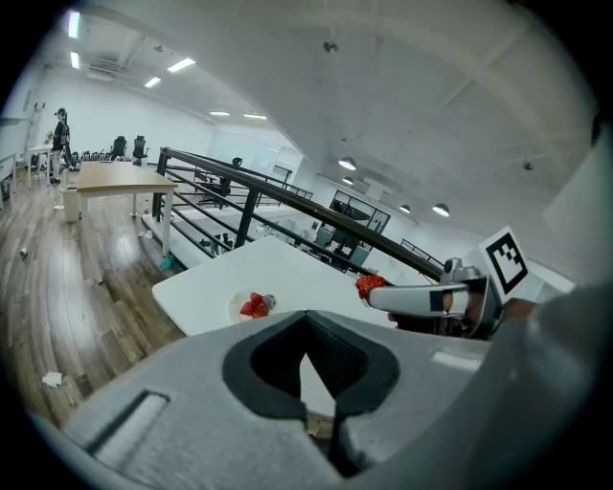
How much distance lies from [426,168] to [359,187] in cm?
320.5

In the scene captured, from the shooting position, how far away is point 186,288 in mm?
289

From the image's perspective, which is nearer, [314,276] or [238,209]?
[314,276]

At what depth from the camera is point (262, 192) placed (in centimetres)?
86.1

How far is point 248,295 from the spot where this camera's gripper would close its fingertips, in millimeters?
296

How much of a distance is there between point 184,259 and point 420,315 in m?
1.740

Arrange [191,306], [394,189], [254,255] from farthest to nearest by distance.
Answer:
[394,189]
[254,255]
[191,306]

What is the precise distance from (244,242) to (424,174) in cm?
612.9

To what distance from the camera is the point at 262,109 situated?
207.3 centimetres

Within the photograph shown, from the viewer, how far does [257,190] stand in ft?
2.858

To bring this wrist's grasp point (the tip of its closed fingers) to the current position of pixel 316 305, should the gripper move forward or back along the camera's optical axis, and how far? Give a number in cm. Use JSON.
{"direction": "forward", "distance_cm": 33.5}

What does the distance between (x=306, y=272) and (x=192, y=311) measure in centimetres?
43.3

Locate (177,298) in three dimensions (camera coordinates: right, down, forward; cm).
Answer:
(-28.9, 13.2, 25.6)

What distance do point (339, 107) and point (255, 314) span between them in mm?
4805

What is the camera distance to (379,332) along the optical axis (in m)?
0.061

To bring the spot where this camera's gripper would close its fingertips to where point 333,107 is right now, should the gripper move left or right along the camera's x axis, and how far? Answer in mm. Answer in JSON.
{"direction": "right", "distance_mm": 819}

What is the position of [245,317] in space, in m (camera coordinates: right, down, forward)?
(-0.132, 0.175, 0.293)

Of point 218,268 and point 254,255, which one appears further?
point 254,255

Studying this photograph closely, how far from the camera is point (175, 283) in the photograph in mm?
283

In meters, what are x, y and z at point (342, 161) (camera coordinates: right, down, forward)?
(1.106, -2.284, 3.778)

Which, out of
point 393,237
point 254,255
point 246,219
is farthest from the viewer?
point 393,237

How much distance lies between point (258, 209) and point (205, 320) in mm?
3828

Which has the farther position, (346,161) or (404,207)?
(404,207)

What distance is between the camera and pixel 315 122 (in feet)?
11.481

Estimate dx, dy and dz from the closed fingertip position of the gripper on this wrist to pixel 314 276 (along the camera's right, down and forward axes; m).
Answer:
(0.037, 0.096, 0.485)

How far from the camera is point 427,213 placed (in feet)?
19.273

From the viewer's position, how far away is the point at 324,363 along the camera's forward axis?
0.251 ft
